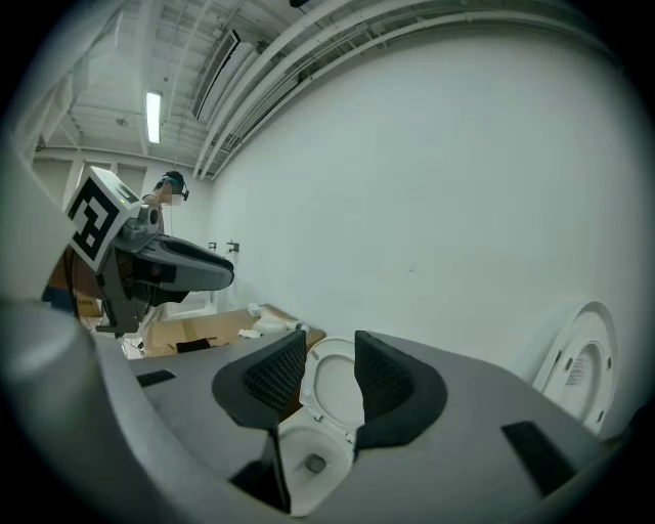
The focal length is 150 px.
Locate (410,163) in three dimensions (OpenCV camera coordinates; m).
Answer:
(0.352, -0.410, 0.560)

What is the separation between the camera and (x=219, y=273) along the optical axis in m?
0.14

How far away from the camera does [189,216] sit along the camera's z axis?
101.05 inches

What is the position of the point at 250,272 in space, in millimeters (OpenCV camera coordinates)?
(-757, 139, 1395)

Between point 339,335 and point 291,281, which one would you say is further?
point 291,281

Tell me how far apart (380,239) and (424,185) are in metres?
0.29

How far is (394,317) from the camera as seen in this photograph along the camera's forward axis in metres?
0.60

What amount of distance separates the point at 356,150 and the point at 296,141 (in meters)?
0.62

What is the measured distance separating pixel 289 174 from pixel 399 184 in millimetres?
828

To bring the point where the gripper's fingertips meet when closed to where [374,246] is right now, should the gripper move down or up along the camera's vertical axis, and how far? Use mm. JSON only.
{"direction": "up", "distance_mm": 107}

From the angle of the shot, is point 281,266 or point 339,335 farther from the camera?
point 281,266

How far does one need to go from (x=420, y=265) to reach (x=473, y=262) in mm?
196

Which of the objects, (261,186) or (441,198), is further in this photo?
(261,186)

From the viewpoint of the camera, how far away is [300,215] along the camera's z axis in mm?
963

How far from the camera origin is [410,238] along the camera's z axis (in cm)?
57.0

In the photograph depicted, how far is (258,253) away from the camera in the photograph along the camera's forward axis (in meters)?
1.30

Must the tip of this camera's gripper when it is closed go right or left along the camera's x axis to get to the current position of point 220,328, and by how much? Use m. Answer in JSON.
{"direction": "left", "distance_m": 0.591}

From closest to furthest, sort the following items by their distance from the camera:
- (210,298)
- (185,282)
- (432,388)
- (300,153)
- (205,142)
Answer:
(432,388), (185,282), (300,153), (210,298), (205,142)

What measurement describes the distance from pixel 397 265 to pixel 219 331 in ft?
3.09

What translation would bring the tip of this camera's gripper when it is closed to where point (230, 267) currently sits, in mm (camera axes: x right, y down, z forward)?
(-128, -40, 85)

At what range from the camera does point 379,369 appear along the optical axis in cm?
7.1

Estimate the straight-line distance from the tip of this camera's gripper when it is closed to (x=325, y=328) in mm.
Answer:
782

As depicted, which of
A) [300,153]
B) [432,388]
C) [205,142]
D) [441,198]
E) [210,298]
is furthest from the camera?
[205,142]

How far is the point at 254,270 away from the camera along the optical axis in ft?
4.41

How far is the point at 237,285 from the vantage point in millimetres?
1595

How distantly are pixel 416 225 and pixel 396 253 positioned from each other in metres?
0.14

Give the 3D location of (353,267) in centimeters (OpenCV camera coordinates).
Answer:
(11.7, 4.4, 72.5)
